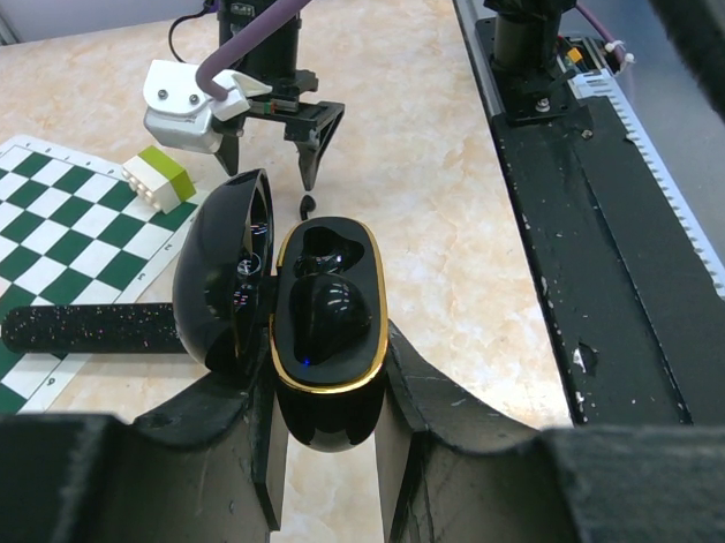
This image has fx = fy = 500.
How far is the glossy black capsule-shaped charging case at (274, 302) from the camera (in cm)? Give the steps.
Real size ~ 4.2 cm
Edge pixels: (182, 253), (383, 361)
Apparent size = sqrt((383 - 182)**2 + (361 - 253)**2) = 228 px
Distance = focal length * real size / apparent size = 500 * 4.2 / 228 = 9.2 cm
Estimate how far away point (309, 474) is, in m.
0.323
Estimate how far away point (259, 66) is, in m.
0.347
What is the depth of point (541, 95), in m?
0.498
